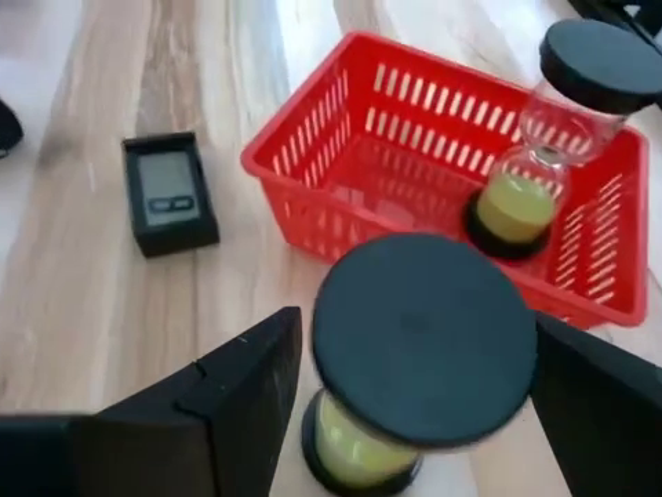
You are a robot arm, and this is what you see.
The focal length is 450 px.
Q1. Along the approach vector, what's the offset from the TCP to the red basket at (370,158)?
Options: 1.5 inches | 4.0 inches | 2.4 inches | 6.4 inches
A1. 6.4 inches

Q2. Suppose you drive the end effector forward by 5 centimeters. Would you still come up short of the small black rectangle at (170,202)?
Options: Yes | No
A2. Yes

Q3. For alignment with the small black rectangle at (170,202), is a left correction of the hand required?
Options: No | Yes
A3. Yes

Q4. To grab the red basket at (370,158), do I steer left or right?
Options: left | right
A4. left

